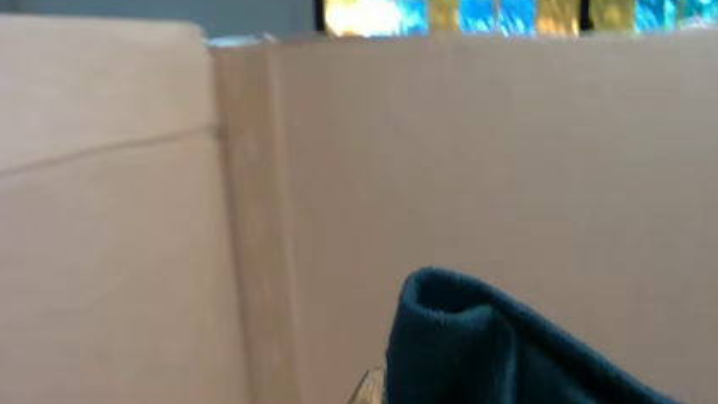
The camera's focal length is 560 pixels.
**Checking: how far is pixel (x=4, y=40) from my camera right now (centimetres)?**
The depth is 53.3 centimetres.

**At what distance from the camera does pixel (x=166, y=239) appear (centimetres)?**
It's 73.4 centimetres away.

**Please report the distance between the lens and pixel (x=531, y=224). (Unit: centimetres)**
It's roughly 66.5 centimetres from the lens.

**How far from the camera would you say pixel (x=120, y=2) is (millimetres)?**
That's 3167 millimetres.

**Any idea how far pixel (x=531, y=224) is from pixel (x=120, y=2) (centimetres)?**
Roughly 313.5 centimetres in a straight line.

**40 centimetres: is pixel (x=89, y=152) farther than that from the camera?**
Yes.

